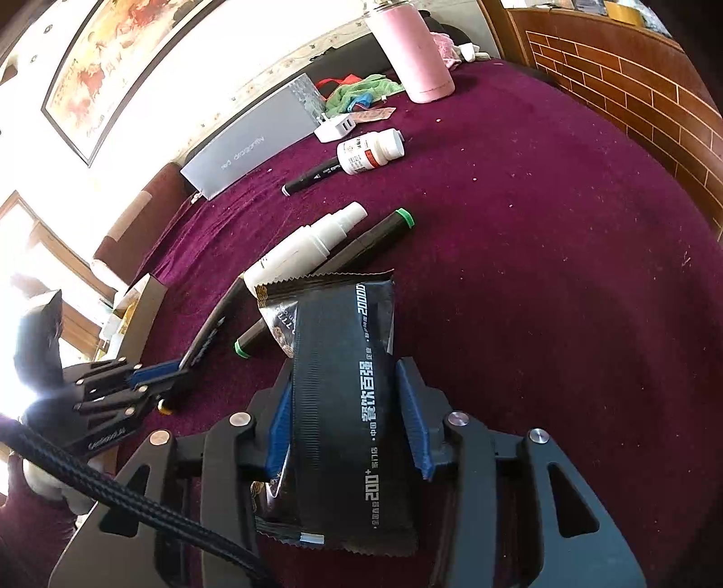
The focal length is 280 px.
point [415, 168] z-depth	20.8 cm
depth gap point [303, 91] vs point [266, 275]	19.7 cm
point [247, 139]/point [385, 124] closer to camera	Point [385, 124]
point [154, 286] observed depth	34.0 cm
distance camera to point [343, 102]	39.8 cm
